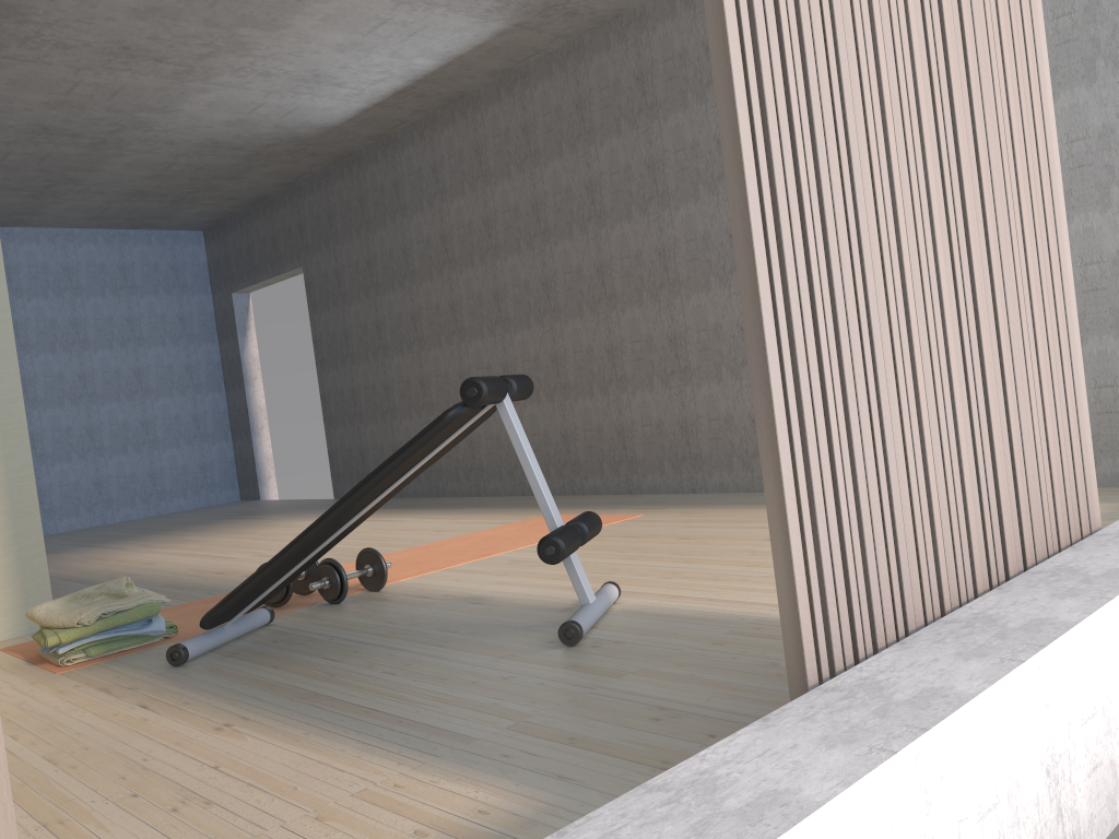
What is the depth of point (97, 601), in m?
3.289
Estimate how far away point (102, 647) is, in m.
3.346
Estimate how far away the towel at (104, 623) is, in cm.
332.5
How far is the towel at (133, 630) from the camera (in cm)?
337.4
